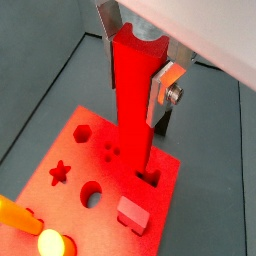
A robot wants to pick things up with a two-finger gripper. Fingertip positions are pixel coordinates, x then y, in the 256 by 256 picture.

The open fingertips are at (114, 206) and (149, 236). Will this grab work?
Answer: Yes

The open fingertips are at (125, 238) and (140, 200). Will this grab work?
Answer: Yes

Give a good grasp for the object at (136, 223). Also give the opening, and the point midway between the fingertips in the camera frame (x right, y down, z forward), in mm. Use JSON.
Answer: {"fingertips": [[126, 235], [137, 201]], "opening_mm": 39, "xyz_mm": [11, 97, 227]}

